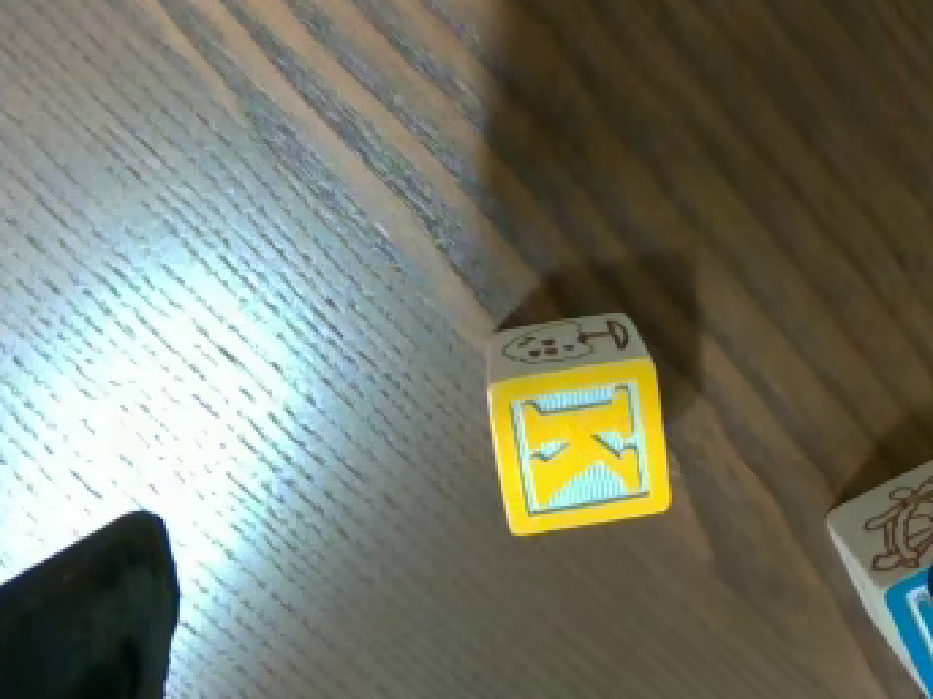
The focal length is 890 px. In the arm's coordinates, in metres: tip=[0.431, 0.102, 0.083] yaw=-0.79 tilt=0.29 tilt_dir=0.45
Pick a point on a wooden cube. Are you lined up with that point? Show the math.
Wooden cube: pixel (575, 401)
Spot straight below the gripper: (509, 387)
Offset right in the image ≈ 0.011 m
Offset up in the image ≈ -0.003 m
Image right, in the arm's axes = (cos(yaw), sin(yaw)) = (cos(-0.79), sin(-0.79)) = (0.704, -0.710)
Image up, in the arm's axes = (-sin(yaw), cos(yaw)) = (0.710, 0.704)
Move = offset right × image right + offset up × image up = 0.011 × (0.704, -0.710) + (-0.003) × (0.710, 0.704) = (0.006, -0.010) m
Target = tip + move = (0.431, 0.102) + (0.006, -0.010) = (0.437, 0.092) m
Distance to move = √(0.006² + (-0.010)²) = 0.012 m
Lined up (within 0.02 m)? 0.012 < 0.02, so yes
